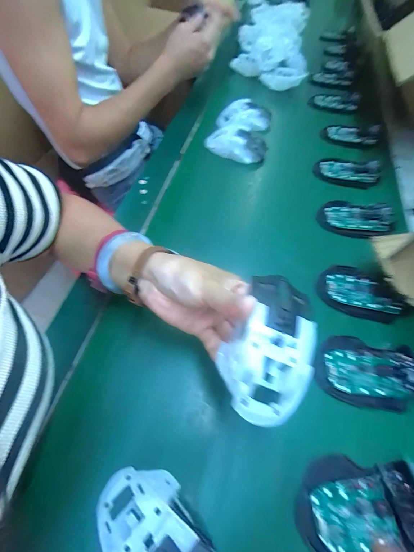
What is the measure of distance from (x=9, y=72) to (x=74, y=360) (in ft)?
1.869

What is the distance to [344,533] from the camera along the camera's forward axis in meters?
0.216

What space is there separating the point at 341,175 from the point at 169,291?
423 mm

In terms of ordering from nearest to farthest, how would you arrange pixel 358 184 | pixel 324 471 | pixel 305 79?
pixel 324 471, pixel 358 184, pixel 305 79

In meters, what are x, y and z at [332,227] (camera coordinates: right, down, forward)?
(0.199, -0.077, 0.410)

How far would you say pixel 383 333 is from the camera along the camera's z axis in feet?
1.031

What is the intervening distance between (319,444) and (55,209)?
1.222ft

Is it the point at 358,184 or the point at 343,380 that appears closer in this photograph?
the point at 343,380

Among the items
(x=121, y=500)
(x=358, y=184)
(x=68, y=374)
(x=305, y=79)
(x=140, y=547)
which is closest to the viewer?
(x=140, y=547)

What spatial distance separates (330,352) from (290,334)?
0.483 ft

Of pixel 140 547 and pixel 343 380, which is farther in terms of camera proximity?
pixel 343 380

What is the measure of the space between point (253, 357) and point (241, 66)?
0.836 meters

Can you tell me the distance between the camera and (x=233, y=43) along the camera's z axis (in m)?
0.683

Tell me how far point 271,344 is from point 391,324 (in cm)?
23.1

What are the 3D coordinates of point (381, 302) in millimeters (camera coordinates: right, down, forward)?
(226, 34, 334)

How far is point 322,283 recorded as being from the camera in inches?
13.76

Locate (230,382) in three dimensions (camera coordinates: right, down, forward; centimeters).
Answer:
(1.7, 7.7, 18.6)

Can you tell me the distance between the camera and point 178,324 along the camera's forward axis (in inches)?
9.52

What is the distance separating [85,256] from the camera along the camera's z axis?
1.006 ft

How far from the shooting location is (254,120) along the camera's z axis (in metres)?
0.514

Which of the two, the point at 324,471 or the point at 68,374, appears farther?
the point at 68,374

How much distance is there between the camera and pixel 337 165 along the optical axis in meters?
0.484

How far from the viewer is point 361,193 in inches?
18.28
